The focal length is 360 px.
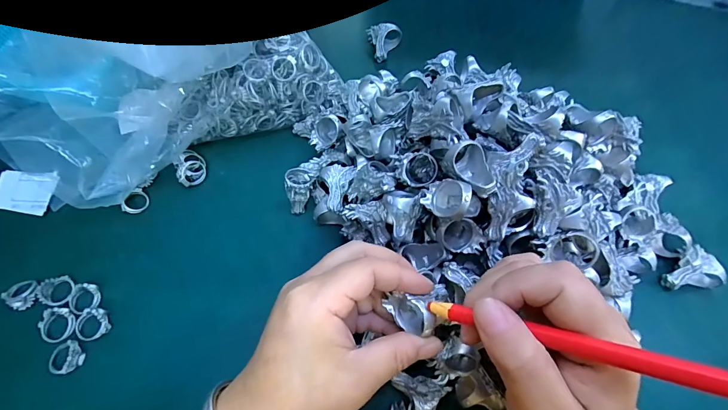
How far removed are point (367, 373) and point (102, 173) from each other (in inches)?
9.62

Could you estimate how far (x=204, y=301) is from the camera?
278 millimetres

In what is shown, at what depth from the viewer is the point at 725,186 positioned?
0.335 meters

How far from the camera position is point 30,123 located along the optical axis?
25.1 centimetres

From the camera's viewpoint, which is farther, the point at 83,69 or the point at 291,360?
the point at 83,69

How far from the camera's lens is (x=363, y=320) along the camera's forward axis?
0.225 m

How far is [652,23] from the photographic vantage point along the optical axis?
0.427m

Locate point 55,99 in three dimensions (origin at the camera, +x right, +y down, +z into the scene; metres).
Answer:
(-0.214, -0.073, 0.252)

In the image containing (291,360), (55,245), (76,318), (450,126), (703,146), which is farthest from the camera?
(703,146)

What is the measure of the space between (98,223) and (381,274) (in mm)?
253

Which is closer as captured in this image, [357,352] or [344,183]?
[357,352]

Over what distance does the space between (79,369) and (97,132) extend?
0.556ft

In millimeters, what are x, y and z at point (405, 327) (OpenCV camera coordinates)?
(25, 72, 214)

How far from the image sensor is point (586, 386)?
14.8 centimetres

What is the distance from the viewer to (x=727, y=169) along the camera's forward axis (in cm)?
34.3

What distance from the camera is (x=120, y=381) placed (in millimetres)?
251

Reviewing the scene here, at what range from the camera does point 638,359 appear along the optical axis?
13.2cm

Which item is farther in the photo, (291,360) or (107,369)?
(107,369)

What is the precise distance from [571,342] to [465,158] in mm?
132

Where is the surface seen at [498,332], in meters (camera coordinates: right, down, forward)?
(0.058, 0.055, 0.157)

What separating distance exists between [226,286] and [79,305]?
106mm

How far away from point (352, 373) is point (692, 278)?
0.287 metres

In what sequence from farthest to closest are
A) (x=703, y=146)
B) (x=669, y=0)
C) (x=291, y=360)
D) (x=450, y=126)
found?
(x=669, y=0), (x=703, y=146), (x=450, y=126), (x=291, y=360)
